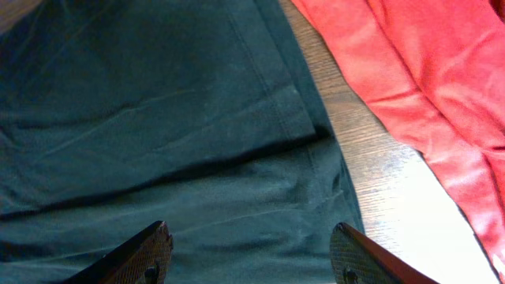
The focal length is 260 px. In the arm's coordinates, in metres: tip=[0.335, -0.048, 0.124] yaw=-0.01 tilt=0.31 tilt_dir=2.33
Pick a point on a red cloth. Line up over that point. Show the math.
Red cloth: at (410, 72)
Going straight down, the gripper lands at: (284, 150)
Offset right in the picture ≈ 0.084 m
Offset up in the picture ≈ 0.065 m
Picture right, in the arm's axes = (cos(yaw), sin(yaw)) = (cos(-0.01), sin(-0.01)) = (1.000, -0.010)
Picture up, in the arm's axes = (-sin(yaw), cos(yaw)) = (0.010, 1.000)
Move = offset right × picture right + offset up × picture up = 0.084 × (1.000, -0.010) + 0.065 × (0.010, 1.000) = (0.085, 0.064) m
New position = tip + move = (0.335, -0.048) + (0.085, 0.064) = (0.420, 0.016) m
Distance to move = √(0.085² + 0.064²) = 0.106 m
Lined up before moving (within 0.02 m)? 0.106 ≥ 0.02, so no
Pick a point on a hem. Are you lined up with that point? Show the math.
Hem: at (286, 95)
Going straight down, the gripper lands at: (284, 150)
Offset right in the picture ≈ 0.000 m
Offset up in the picture ≈ 0.047 m
Picture right, in the arm's axes = (cos(yaw), sin(yaw)) = (cos(-0.01), sin(-0.01)) = (1.000, -0.010)
Picture up, in the arm's axes = (-sin(yaw), cos(yaw)) = (0.010, 1.000)
Move = offset right × picture right + offset up × picture up = 0.000 × (1.000, -0.010) + 0.047 × (0.010, 1.000) = (0.000, 0.047) m
New position = tip + move = (0.335, -0.048) + (0.000, 0.047) = (0.335, -0.001) m
Distance to move = √(0.000² + 0.047²) = 0.047 m
Lined up (within 0.02 m)? 0.047 ≥ 0.02, so no
